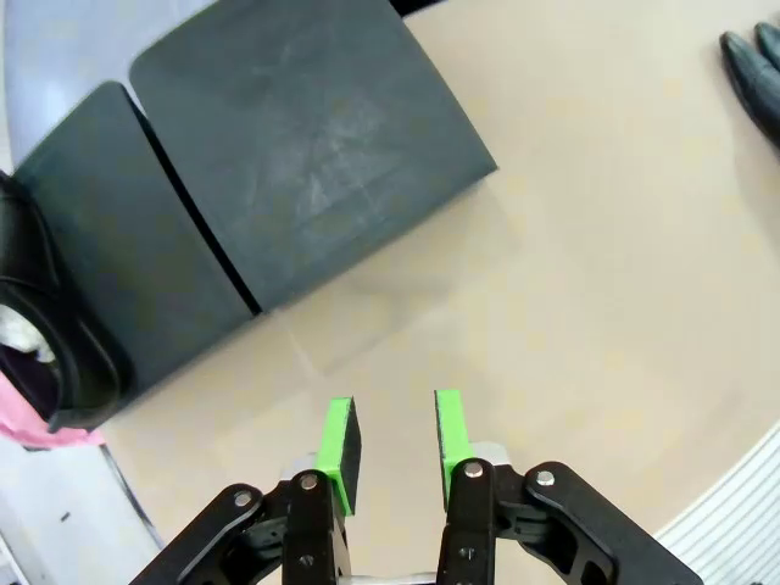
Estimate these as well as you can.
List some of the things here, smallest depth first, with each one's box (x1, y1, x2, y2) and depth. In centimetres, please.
black leather shoe: [0, 172, 130, 431], 26.7 cm
dark gray box: [130, 0, 495, 310], 31.3 cm
dark gray box: [15, 83, 252, 392], 31.4 cm

